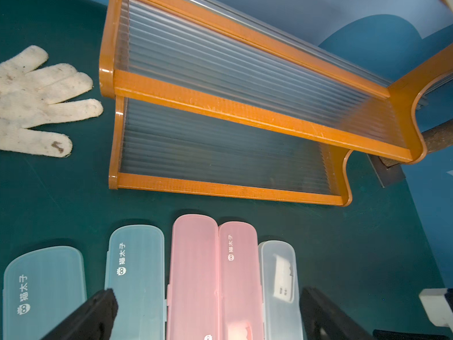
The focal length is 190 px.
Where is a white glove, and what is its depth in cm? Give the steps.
Location: (11, 103)
Endpoints: (16, 152), (24, 49)
Apparent size = sqrt((24 - 16)**2 + (152 - 49)**2) = 103 px
Actual size ~ 15.6 cm
Depth = focal length * actual size / apparent size = 190 * 15.6 / 103 = 28.8 cm
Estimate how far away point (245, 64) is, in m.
0.249
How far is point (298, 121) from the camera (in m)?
0.245
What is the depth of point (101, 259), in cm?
25.8
